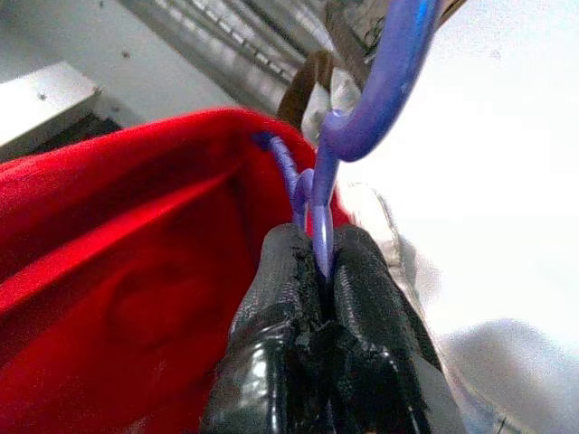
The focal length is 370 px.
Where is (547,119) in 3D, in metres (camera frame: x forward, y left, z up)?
(0.293, -0.209, 0.075)

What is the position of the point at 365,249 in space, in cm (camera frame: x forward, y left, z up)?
(7.9, -1.6, -0.8)

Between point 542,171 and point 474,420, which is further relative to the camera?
point 542,171

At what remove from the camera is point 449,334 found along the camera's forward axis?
23.7 cm

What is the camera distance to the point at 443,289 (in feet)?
0.874

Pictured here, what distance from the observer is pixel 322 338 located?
61 millimetres

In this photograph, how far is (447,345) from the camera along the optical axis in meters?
0.233

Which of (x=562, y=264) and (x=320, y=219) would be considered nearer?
(x=320, y=219)

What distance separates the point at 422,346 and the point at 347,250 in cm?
2.4

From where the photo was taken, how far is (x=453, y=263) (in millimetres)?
276

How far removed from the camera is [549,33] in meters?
0.363

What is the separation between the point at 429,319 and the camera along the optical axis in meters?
0.259

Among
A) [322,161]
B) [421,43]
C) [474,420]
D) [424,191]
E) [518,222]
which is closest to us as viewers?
[421,43]

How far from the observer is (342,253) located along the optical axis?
0.079m

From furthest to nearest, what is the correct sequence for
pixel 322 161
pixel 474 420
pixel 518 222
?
pixel 518 222 > pixel 474 420 > pixel 322 161

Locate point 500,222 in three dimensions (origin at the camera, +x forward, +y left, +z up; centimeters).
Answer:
(26.5, -15.4, -0.7)

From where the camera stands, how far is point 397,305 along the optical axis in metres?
0.066

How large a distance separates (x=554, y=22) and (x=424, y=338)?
44.7 cm

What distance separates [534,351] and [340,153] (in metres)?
0.192

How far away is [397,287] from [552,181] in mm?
244

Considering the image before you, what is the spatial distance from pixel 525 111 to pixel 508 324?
20.7 centimetres

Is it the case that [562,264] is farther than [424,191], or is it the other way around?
[424,191]

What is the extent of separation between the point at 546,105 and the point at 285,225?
0.321 meters
